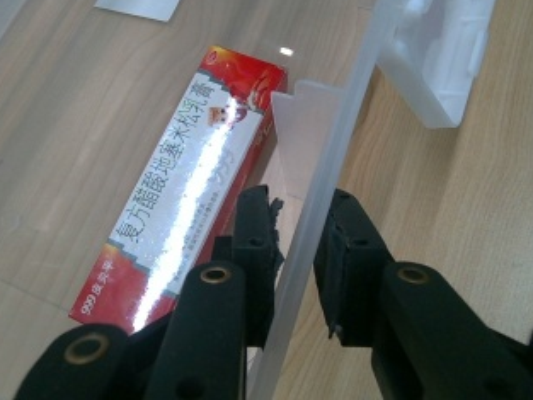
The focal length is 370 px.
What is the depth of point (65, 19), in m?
0.23
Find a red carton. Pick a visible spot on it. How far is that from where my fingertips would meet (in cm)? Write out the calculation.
Where the fingertips would meet: at (287, 220), depth ≈ 11.4 cm
Red carton: at (174, 218), depth ≈ 16.3 cm
Ahead = object depth - fingertip depth = 16.3 - 11.4 = 4.9 cm
Right of the fingertips ≈ -4.5 cm
Down from the fingertips ≈ 0.3 cm
Straight-line distance = √(ahead² + right² + down²) = √(4.9² + (-4.5)² + 0.3²) = 6.7 cm
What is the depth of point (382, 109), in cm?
19.7
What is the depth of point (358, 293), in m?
0.08
